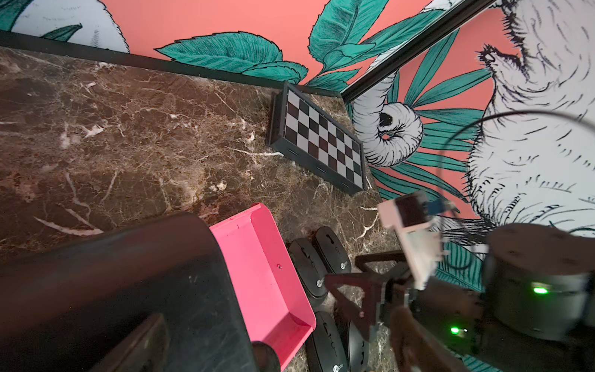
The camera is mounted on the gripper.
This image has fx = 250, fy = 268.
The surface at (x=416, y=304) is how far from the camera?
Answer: The camera is 10.0 inches from the surface at (x=416, y=304).
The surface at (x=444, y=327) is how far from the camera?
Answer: The camera is 9.3 inches from the surface at (x=444, y=327).
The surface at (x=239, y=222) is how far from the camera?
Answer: The camera is 12.3 inches from the surface at (x=239, y=222).
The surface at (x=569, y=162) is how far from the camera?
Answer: The camera is 20.7 inches from the surface at (x=569, y=162).
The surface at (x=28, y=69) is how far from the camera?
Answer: The camera is 9.1 inches from the surface at (x=28, y=69).
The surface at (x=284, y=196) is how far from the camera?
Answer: The camera is 17.0 inches from the surface at (x=284, y=196).
